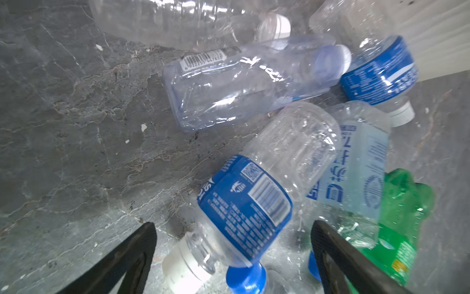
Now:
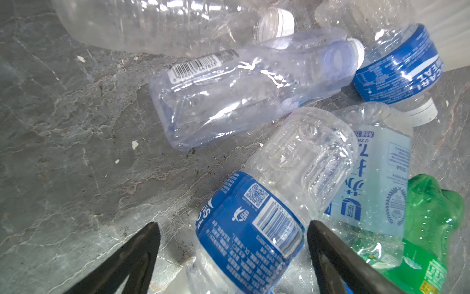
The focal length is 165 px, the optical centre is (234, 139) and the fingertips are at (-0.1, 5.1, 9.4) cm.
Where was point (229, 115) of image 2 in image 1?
[231, 102]
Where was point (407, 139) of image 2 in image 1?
[385, 134]
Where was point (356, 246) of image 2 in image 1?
[337, 225]
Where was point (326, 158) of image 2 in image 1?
[313, 144]
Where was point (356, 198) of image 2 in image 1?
[339, 184]
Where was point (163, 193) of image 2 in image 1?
[167, 173]
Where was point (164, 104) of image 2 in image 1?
[175, 88]
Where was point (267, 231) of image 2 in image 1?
[260, 200]
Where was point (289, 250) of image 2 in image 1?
[278, 219]
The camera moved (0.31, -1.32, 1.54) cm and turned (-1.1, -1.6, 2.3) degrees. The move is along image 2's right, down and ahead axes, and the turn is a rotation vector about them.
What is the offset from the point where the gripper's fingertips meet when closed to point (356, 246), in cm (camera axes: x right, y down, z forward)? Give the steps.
In image 1: (337, 225)
Lens distortion: small
With the camera's turn undone = (337, 225) rotated by (1.1, 1.6, -2.3) degrees = (346, 218)
Parallax in y = 218 − 246 = -28 px
Pixels from centre = 218 − 139 = 79 px
Depth = (focal length × move down − pixels from centre × move ahead) / parallax = (165 × (-1.32) − 79 × 1.54) / (-28) = (-217.8 − 121.66) / (-28) = -339.46 / (-28) = 12.1 cm
Right of the camera ≈ 8.9 cm
Down from the camera ≈ 7.4 cm
Offset = (right, down, depth) − fingertips = (8.9, 7.4, 12.1) − (-0.1, 5.1, 9.4) = (9.0, 2.3, 2.7) cm
Is that point where the fingertips would close? no
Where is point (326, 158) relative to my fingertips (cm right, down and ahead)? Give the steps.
In image 1: (313, 144)
Lens distortion: small
With the camera's turn undone = (313, 144) rotated by (1.1, 1.6, -2.3) degrees = (319, 138)
Parallax in y = 138 − 158 = -20 px
Pixels from centre = 138 − 139 = -1 px
Depth = (focal length × move down − pixels from centre × move ahead) / parallax = (165 × (-1.32) − (-1) × 1.54) / (-20) = (-217.8 − (-1.54)) / (-20) = -216.26 / (-20) = 10.8 cm
Right of the camera = (x − centre x) × depth / focal length = (326 − 234) × 10.8 / 165 = 6.0 cm
Down from the camera = (y − centre y) × depth / focal length = (158 − 139) × 10.8 / 165 = 1.2 cm
Offset = (right, down, depth) − fingertips = (6.0, 1.2, 10.8) − (-0.1, 5.1, 9.4) = (6.1, -3.9, 1.4) cm
Is that point where the fingertips would close? no
